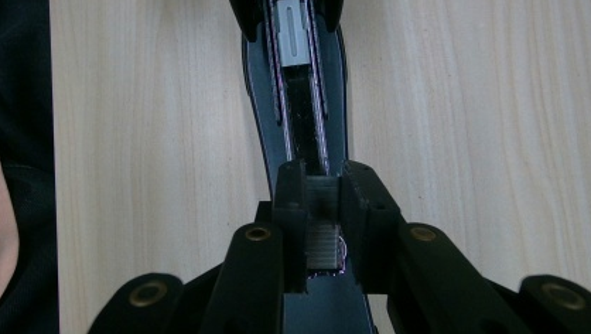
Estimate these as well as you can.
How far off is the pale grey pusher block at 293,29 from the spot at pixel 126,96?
106mm

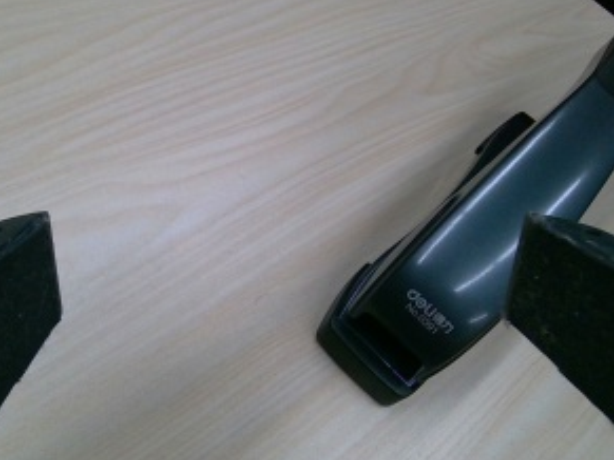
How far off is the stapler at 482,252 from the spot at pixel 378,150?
114mm

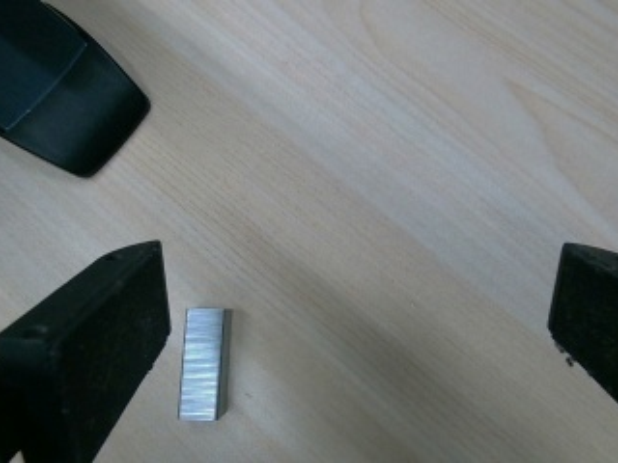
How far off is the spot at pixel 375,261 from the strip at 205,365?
65mm

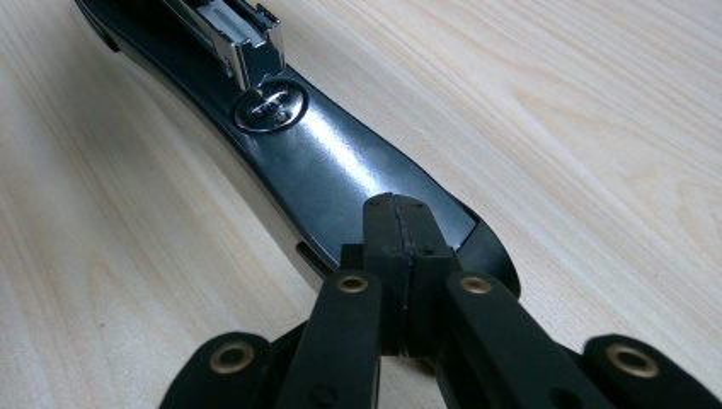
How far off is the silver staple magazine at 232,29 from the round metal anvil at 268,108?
30mm

